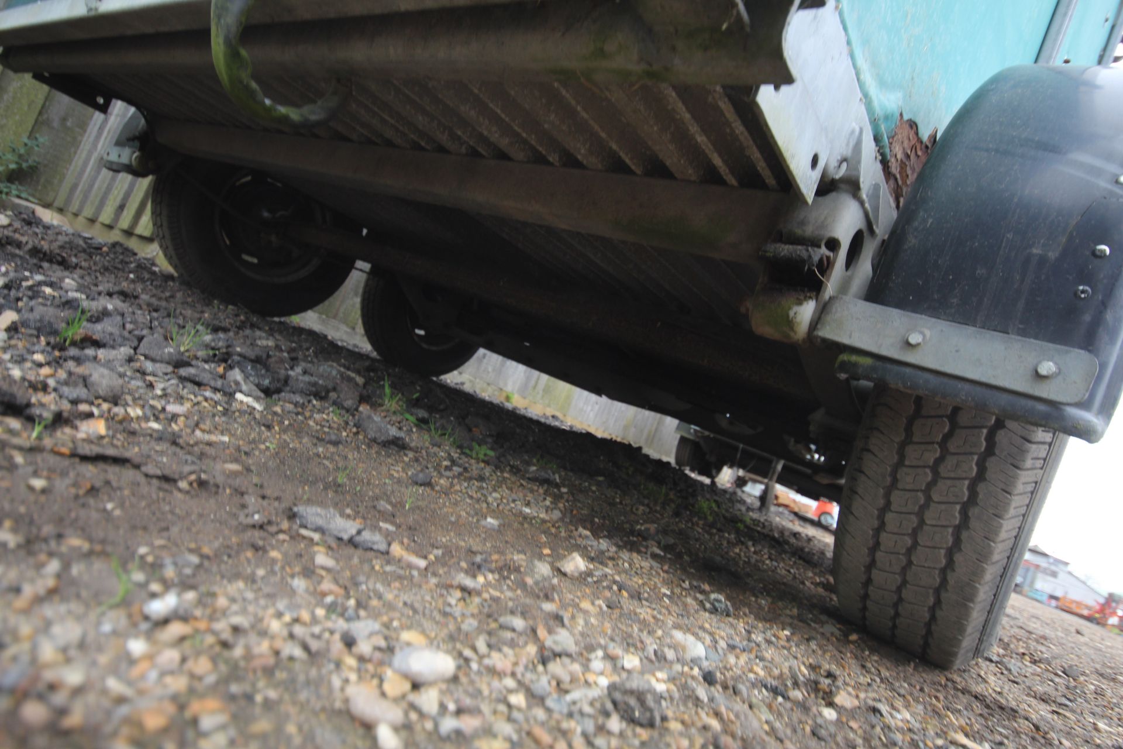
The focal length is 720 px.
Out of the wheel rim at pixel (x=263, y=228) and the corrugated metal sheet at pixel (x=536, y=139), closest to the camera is the corrugated metal sheet.
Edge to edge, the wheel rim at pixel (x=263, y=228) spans thirty-six centimetres.
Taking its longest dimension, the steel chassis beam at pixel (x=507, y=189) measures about one hundred seven centimetres.
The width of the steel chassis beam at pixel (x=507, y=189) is nine centimetres.
